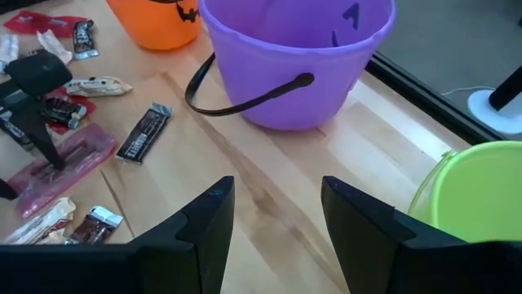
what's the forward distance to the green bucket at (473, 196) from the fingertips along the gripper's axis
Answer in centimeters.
8.6 cm ahead.

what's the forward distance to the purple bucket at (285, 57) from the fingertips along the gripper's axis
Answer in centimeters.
11.4 cm ahead.

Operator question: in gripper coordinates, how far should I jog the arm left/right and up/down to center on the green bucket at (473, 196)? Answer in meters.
The gripper should go 0.159 m right and 0.056 m down.

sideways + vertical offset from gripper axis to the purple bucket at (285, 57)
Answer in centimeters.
Shift 0.9 cm right and 4.7 cm up.

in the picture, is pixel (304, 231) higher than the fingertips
No.

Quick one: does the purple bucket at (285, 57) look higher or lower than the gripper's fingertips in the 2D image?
The purple bucket at (285, 57) is higher in the 2D image.

